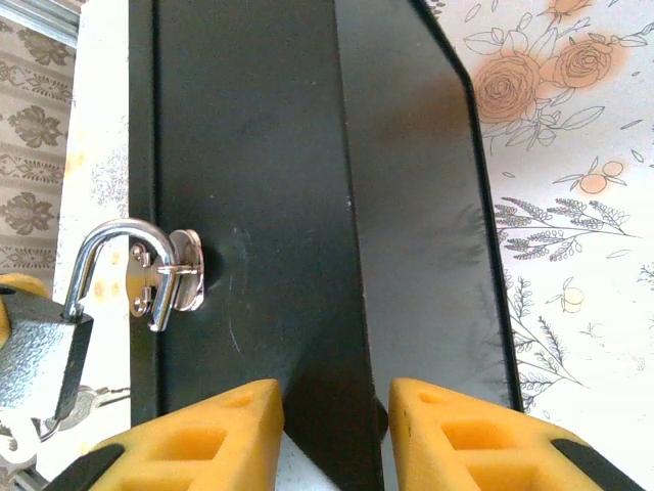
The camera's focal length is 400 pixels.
what's the real distance the padlock at (36, 358) to the hasp at (169, 270)
Use centimetres. Answer in a sentence. -> The distance is about 4.0 cm.
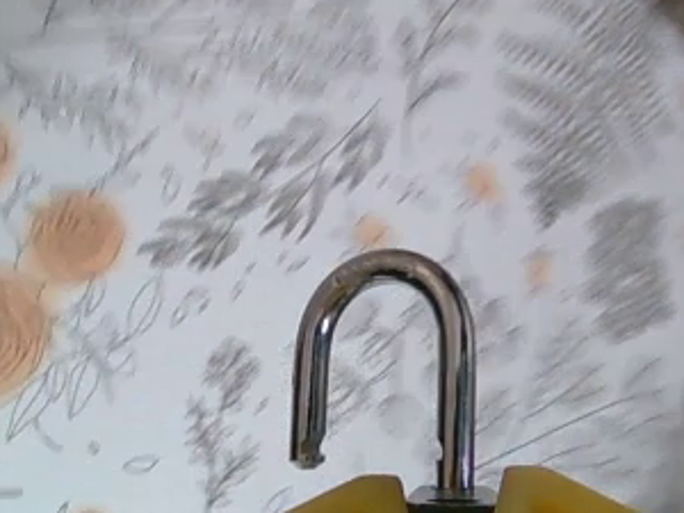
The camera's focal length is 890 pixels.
what's the real distance pixel (625, 368) to the padlock at (459, 406)
Use centimetres. Answer in a sentence. -> The distance is about 28.9 cm.
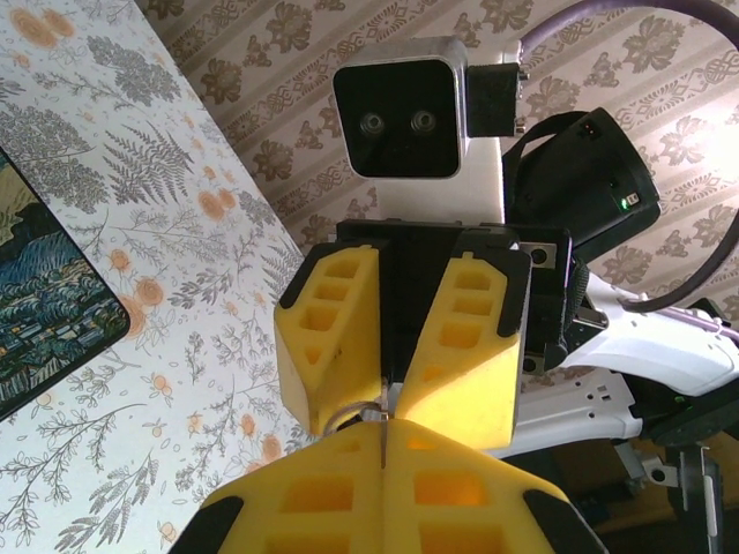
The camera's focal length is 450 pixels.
what's the real distance the box lid at (46, 313) to the key at (382, 431)
Use centimetres. Answer in a sentence. -> The distance is about 24.3 cm.
